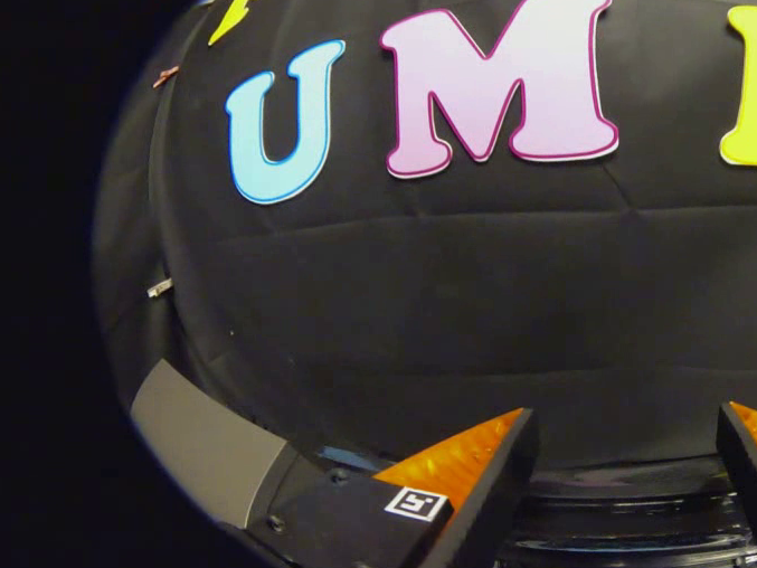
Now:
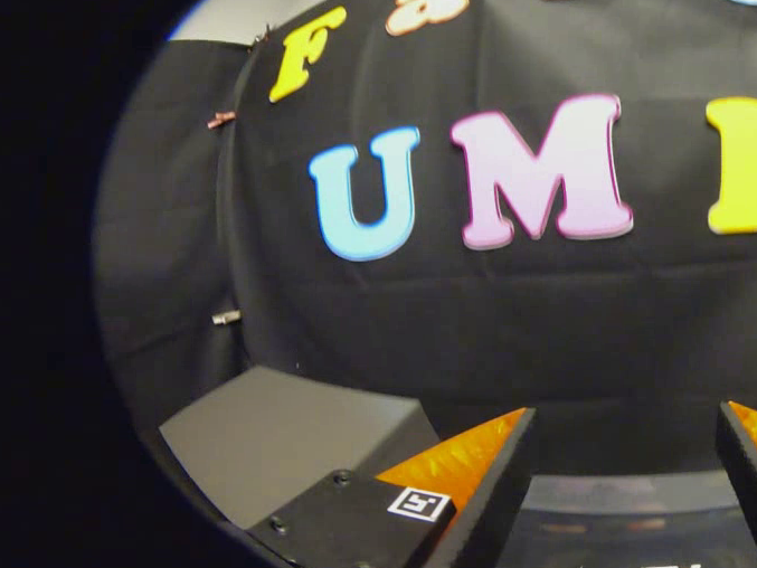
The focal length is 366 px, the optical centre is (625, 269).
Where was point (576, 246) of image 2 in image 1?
[537, 174]
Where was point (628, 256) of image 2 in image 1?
[609, 191]
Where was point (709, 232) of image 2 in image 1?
[719, 162]
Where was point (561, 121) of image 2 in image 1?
[527, 13]
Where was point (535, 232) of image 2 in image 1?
[480, 152]
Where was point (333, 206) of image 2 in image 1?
[245, 142]
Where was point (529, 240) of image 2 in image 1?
[472, 164]
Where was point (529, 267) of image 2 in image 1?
[474, 205]
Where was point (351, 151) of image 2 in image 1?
[268, 76]
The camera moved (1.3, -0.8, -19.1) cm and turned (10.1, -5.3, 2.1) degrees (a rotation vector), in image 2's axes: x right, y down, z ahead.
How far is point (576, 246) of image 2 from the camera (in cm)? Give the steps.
Same point in image 1: (537, 174)
Lens distortion: too large to triangulate
Depth by eye ≈ 70.1 cm
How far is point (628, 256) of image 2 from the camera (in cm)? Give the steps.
Same point in image 1: (609, 191)
Lens distortion: too large to triangulate
Depth by eye ≈ 70.7 cm
